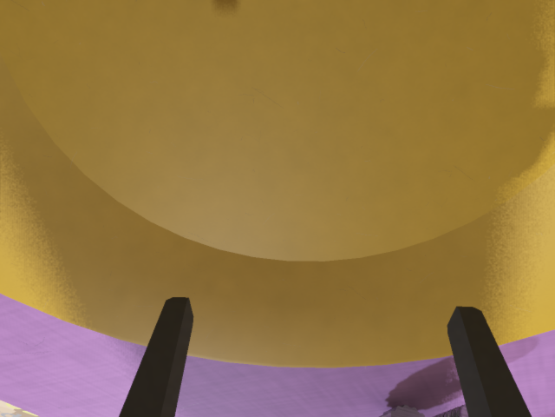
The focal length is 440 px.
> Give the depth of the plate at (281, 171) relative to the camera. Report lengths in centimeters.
Roughly 12.3 cm
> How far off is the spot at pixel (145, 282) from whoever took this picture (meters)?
Roughly 0.152 m
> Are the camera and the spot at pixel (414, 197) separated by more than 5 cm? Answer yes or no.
Yes
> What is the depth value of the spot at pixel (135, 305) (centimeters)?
Roughly 15.7 cm
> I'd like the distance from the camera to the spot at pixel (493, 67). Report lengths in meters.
Roughly 0.098 m
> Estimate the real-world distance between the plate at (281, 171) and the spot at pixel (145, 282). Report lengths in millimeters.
Roughly 66 mm
